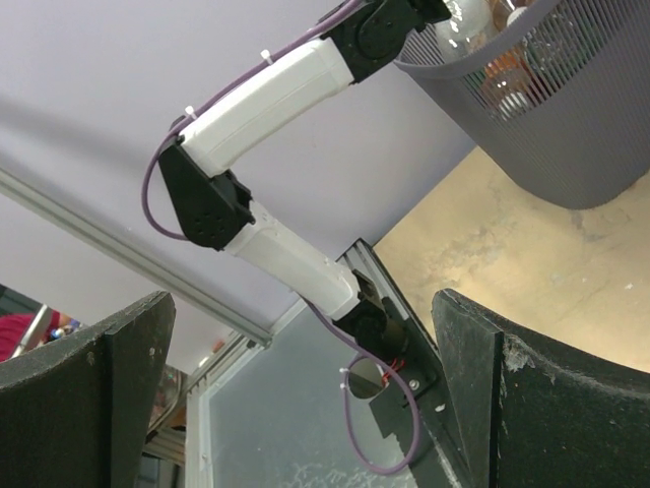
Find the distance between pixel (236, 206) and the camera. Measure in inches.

18.6in.

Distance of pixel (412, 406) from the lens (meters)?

0.599m.

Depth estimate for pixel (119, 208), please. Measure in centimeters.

78.7cm.

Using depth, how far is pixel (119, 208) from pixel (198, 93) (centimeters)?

25.9cm.

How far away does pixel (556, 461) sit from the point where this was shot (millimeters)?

77mm.

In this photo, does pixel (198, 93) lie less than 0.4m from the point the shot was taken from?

No.

